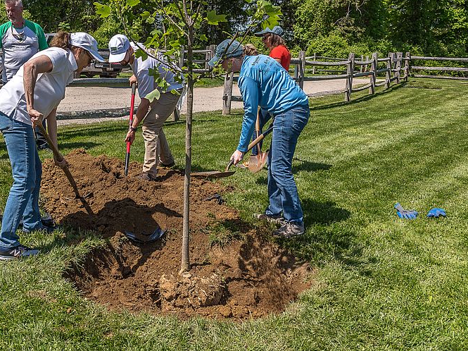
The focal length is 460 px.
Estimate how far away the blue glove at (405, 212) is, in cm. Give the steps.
Endpoints: (394, 207), (416, 217)
True size ~ 27.1 cm
Size in pixels = sqrt((416 - 394)**2 + (217 - 207)**2) = 24 px
Depth = focal length * true size / size in pixels = 460 * 27.1 / 24 = 519.4 cm
